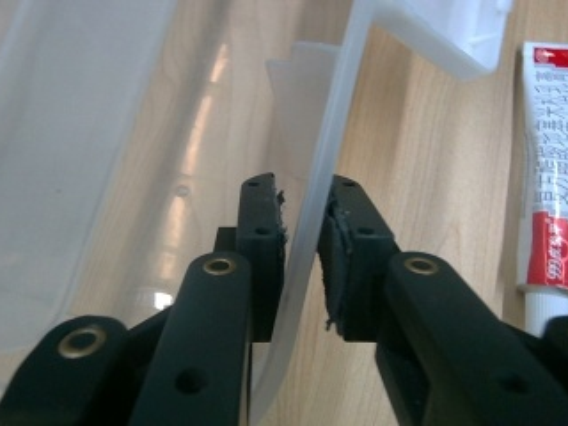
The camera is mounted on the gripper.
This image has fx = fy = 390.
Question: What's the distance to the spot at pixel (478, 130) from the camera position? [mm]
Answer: Approx. 183 mm

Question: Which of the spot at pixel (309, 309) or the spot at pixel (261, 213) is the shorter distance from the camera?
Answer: The spot at pixel (261, 213)

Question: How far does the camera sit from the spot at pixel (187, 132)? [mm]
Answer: Approx. 199 mm

